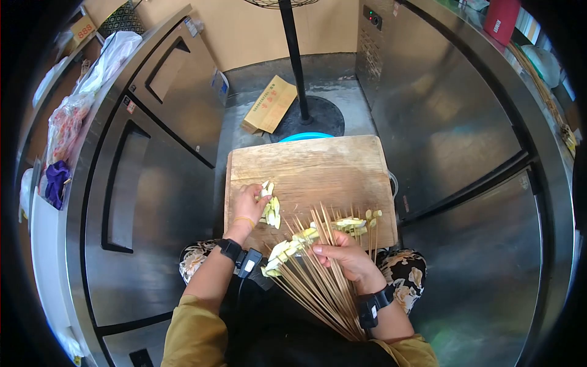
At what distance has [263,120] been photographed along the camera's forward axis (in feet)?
3.018

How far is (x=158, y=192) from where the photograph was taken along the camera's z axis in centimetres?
45.8

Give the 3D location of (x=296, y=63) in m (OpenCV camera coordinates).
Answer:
(-0.018, -0.477, 0.606)

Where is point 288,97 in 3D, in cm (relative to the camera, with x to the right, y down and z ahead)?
(-7.3, -50.1, 95.7)

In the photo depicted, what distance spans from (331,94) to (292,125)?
386mm

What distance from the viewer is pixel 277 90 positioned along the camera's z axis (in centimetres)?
95.3

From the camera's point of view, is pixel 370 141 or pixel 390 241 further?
pixel 370 141

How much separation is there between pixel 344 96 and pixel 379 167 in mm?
815

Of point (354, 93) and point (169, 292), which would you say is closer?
point (169, 292)

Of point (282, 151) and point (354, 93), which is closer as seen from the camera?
point (282, 151)

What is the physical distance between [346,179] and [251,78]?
0.992 meters

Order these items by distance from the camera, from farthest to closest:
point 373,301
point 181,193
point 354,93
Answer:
point 354,93
point 181,193
point 373,301

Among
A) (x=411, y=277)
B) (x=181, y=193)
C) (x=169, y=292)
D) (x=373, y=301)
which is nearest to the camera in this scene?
(x=373, y=301)

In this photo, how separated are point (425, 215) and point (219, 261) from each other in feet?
2.176

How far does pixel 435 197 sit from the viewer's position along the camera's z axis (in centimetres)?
44.1

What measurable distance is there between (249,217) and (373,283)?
0.941ft

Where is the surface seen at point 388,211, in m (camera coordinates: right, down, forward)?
(0.249, 0.067, 0.496)

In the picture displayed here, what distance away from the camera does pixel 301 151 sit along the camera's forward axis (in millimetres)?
559

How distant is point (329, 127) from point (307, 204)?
65.5 cm

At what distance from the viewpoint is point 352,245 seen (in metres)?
0.328

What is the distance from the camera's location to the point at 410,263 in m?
0.328

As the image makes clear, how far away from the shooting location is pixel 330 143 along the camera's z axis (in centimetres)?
56.1

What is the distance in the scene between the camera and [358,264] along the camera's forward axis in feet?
0.984
